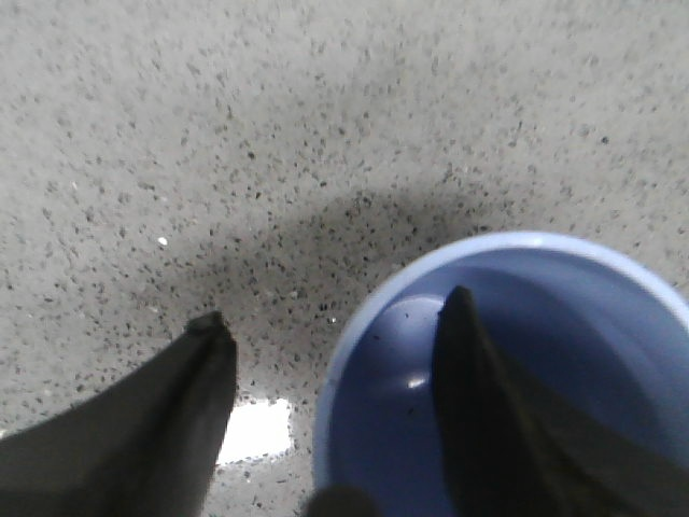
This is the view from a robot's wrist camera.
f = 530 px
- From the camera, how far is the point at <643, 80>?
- It's 21.4 cm away.
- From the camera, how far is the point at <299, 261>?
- It's 20.2 cm away.
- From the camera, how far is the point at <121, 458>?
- It's 6.8 cm away.
